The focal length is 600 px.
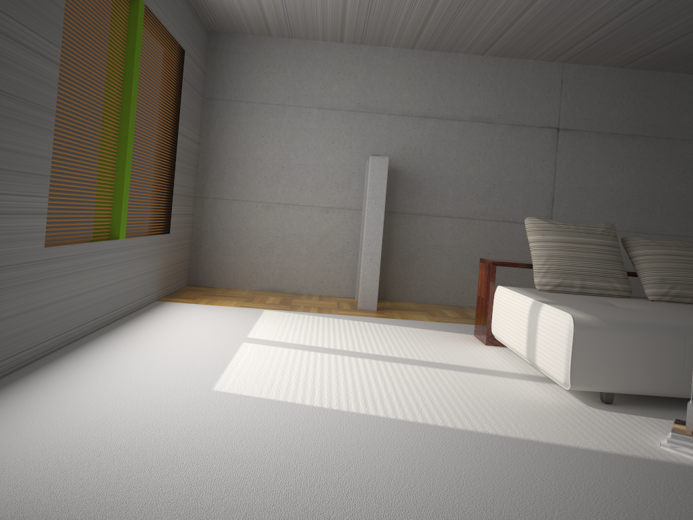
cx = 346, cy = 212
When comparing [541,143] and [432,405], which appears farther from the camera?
[541,143]

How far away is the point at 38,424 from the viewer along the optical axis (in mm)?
2553

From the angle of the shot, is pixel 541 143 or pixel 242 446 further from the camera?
pixel 541 143

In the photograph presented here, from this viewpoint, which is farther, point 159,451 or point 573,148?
point 573,148

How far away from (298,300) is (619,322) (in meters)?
3.92

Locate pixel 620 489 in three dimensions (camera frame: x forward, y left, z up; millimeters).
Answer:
(2367, -1083, -1096)

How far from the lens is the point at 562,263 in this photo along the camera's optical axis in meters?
4.81

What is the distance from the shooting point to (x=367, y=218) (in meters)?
6.48

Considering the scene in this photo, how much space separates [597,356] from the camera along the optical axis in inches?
137

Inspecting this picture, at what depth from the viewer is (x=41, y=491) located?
6.48ft

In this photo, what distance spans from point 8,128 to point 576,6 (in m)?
4.93

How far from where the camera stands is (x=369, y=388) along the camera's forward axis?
137 inches

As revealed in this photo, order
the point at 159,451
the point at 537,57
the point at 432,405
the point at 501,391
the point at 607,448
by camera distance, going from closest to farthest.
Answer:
the point at 159,451
the point at 607,448
the point at 432,405
the point at 501,391
the point at 537,57

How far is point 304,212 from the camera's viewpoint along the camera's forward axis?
7.41 meters

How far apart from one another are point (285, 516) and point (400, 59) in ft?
20.6

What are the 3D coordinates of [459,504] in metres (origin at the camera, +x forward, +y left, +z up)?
(2.12, -0.40, -1.04)

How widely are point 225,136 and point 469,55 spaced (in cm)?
321

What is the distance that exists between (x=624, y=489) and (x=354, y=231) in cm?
523

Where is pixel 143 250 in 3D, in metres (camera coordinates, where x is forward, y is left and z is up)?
(5.42, 1.84, -0.34)

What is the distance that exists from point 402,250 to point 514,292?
116 inches

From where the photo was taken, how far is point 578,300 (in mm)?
4358

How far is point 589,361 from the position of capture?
3473 mm

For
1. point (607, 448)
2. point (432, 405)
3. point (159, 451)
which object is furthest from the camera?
point (432, 405)
